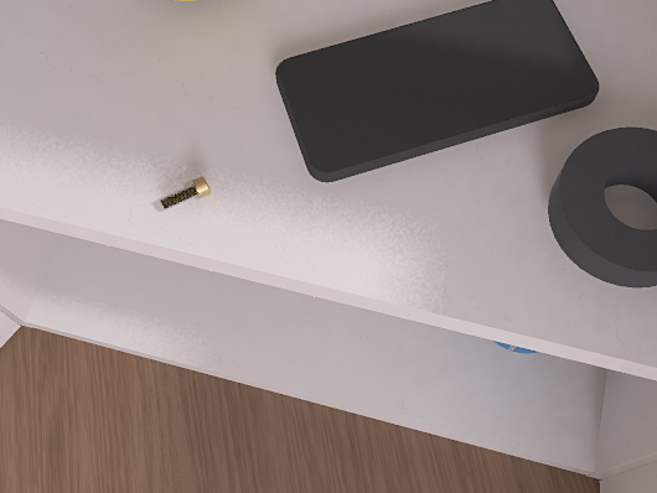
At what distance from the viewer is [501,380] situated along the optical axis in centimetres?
57.3

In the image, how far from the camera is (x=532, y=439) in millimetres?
555

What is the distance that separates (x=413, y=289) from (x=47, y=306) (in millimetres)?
391

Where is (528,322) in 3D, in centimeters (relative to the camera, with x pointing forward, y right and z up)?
(31.9, 8.7, -3.3)

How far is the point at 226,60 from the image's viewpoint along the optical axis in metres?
0.38

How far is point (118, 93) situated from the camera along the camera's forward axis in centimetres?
37.1

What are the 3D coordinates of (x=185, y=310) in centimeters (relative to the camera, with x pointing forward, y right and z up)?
(60.2, -11.8, -5.3)

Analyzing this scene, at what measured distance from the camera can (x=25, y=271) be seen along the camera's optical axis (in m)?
0.58

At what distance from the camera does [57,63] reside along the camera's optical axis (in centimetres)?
38.0

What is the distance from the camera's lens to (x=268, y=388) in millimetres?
583

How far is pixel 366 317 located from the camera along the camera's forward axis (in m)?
0.60

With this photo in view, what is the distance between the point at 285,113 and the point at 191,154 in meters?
0.05

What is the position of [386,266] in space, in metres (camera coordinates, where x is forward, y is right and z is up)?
(0.331, 0.026, -0.009)

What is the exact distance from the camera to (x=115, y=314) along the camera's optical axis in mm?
602
